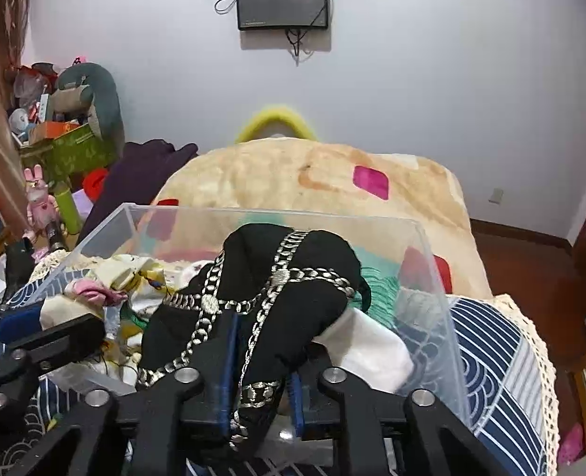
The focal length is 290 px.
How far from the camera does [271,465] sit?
127 millimetres

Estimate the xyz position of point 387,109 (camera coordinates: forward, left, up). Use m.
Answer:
(1.241, -0.461, 0.607)

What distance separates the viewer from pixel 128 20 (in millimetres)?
1027

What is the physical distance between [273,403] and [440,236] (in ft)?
1.78

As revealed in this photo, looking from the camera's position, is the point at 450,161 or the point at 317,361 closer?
the point at 317,361

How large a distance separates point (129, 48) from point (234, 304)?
167.3 centimetres

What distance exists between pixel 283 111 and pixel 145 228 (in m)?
1.23

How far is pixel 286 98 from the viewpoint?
1278 millimetres

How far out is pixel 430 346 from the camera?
0.14 meters

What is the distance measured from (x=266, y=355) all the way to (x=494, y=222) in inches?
74.44

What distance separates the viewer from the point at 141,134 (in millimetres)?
1448

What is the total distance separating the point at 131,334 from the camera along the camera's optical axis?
0.409 ft

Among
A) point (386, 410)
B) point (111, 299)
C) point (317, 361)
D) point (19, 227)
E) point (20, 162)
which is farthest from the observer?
point (19, 227)

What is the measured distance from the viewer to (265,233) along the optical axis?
13.0cm

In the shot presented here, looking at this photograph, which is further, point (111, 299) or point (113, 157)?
point (113, 157)

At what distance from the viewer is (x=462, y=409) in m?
0.09

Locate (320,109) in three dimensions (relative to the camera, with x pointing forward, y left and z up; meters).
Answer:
(1.290, -0.146, 0.609)

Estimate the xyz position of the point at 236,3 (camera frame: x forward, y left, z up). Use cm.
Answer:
(94.9, 20.2, 102.6)

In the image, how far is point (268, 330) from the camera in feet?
0.29

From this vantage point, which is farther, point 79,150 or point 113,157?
point 113,157

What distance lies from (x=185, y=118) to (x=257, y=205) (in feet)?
3.67

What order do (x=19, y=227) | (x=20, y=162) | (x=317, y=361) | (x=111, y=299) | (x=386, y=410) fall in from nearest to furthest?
(x=386, y=410) < (x=317, y=361) < (x=111, y=299) < (x=20, y=162) < (x=19, y=227)

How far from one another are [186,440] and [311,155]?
2.130 ft
